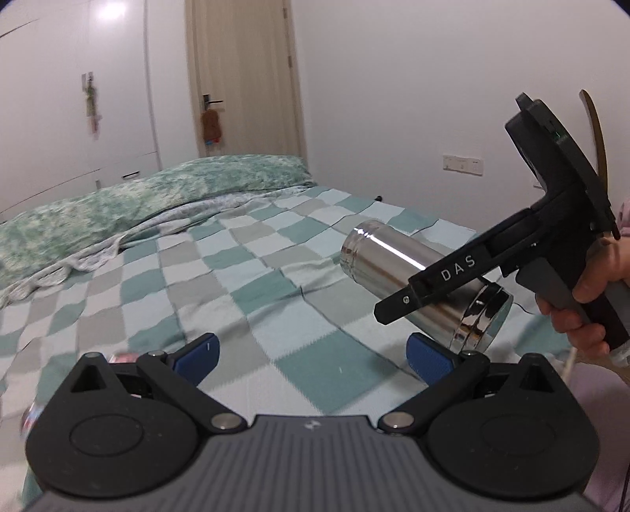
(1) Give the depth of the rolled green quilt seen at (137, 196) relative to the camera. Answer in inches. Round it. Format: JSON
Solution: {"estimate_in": 31}
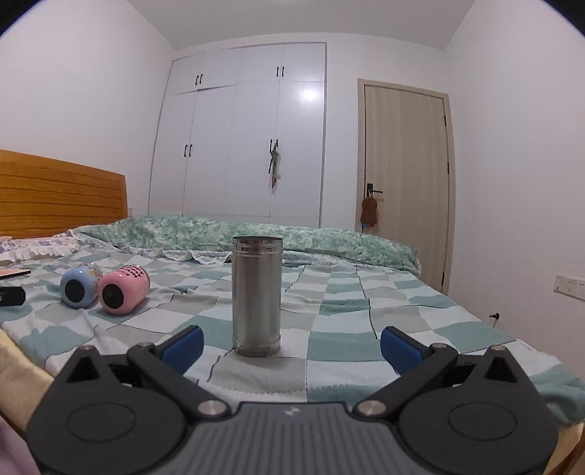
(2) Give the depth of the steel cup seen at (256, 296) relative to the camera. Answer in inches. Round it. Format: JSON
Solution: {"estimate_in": 12}
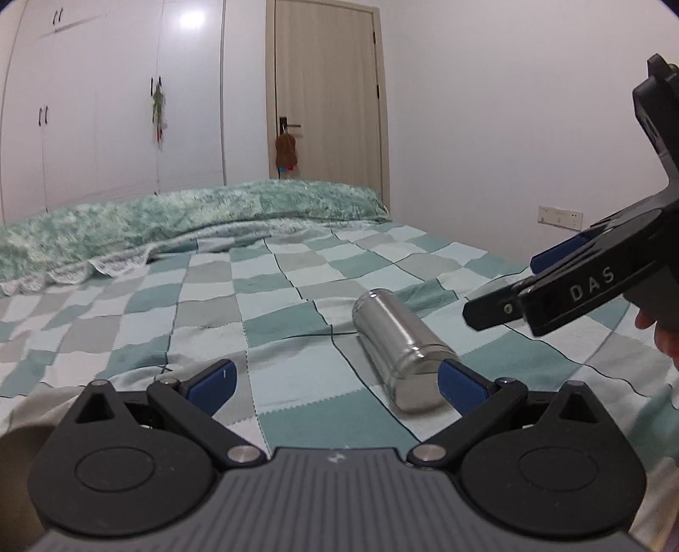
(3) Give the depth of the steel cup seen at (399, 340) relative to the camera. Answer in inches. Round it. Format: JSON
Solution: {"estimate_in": 10}
